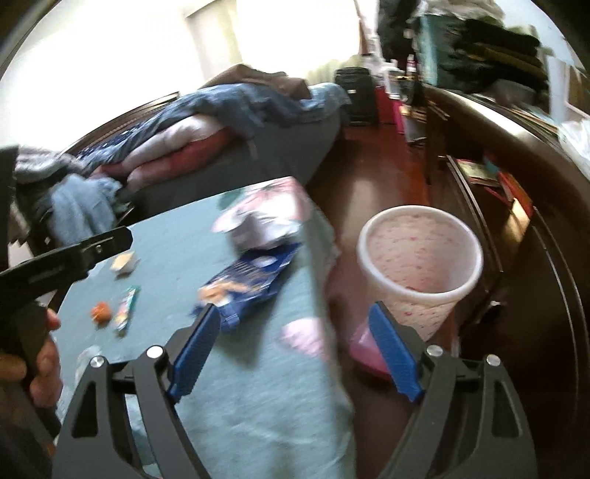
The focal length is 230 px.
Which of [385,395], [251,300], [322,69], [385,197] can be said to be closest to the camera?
[251,300]

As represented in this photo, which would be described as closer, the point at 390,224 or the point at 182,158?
the point at 390,224

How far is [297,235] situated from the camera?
0.936ft

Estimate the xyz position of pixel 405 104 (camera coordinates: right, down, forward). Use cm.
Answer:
(81.0, -103.9, 129.3)

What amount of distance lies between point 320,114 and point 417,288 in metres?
1.116

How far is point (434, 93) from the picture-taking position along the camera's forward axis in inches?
26.70

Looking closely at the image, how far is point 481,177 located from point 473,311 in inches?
16.78

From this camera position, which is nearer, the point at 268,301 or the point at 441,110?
the point at 268,301

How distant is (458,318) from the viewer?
0.513m

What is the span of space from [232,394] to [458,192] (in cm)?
77.9

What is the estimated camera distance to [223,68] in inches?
96.47

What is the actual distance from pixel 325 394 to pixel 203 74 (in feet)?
12.929

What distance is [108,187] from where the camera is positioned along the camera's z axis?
26.89 inches

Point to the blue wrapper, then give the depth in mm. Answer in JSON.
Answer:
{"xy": [251, 283], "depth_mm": 218}

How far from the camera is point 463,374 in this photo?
0.178 feet

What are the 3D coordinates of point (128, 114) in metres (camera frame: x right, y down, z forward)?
(-1.867, -1.461, 1.689)

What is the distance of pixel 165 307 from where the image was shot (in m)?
0.237

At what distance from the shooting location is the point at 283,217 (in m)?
0.321
